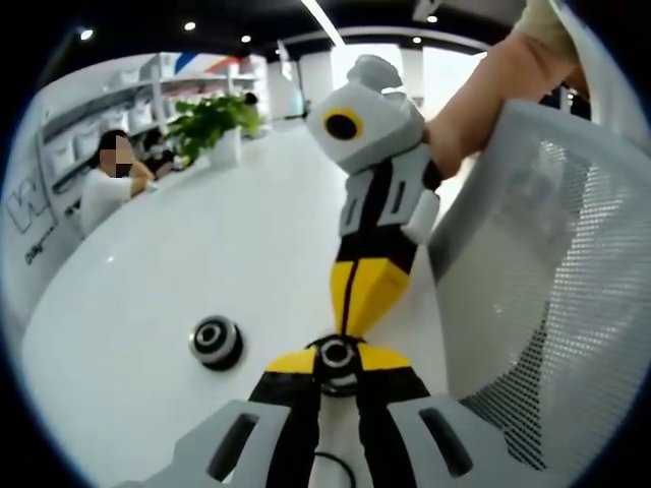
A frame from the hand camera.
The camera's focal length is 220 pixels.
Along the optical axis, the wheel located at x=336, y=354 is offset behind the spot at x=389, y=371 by 1.7 inches.
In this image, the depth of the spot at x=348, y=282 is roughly 5.1 inches.
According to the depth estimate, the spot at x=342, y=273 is 5.4 inches from the camera.
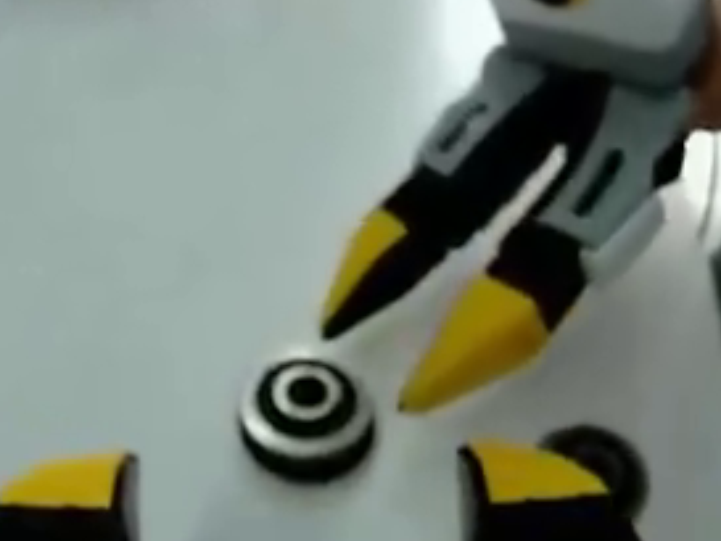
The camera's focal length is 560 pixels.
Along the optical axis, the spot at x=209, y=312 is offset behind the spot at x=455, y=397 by 2.1 inches.
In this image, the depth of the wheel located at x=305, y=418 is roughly 6.3 inches.
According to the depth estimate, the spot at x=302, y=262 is 9.6 inches from the camera.
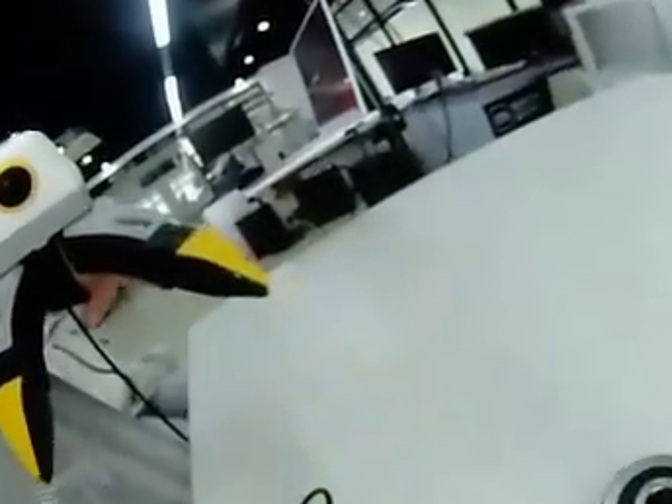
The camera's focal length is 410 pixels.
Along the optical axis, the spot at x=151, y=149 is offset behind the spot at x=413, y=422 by 155.0 inches.
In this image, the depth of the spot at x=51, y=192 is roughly 7.3 inches.
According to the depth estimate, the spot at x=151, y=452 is 9.9 inches from the camera.
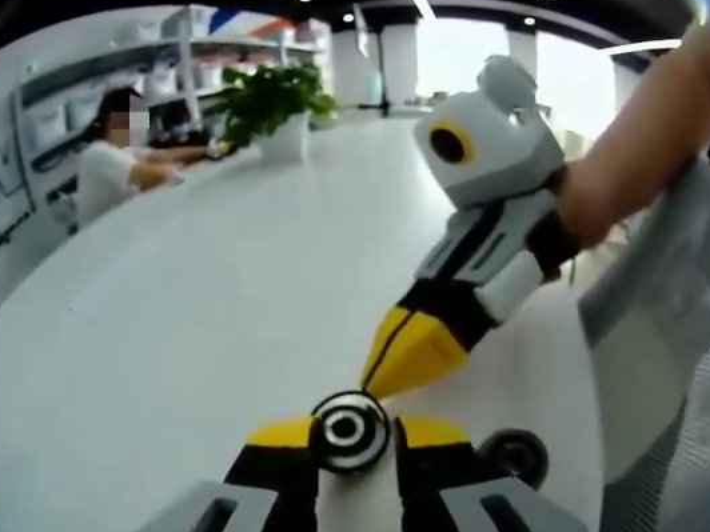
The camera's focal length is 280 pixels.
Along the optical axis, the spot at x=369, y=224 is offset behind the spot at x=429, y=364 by 9.3 inches.
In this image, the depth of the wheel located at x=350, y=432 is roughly 4.8 inches.
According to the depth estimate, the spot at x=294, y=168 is 25.5 inches from the camera.
